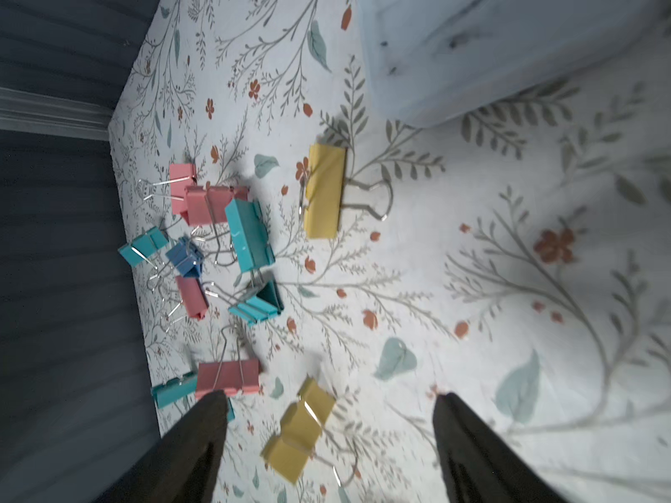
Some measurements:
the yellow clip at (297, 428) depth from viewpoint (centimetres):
17.8
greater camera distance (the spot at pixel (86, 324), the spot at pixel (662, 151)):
spot at pixel (86, 324)
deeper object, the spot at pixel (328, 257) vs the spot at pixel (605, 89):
spot at pixel (328, 257)
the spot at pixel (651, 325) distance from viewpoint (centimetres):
9.4
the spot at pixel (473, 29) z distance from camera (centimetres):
8.9
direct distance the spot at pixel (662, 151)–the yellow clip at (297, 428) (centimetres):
20.2
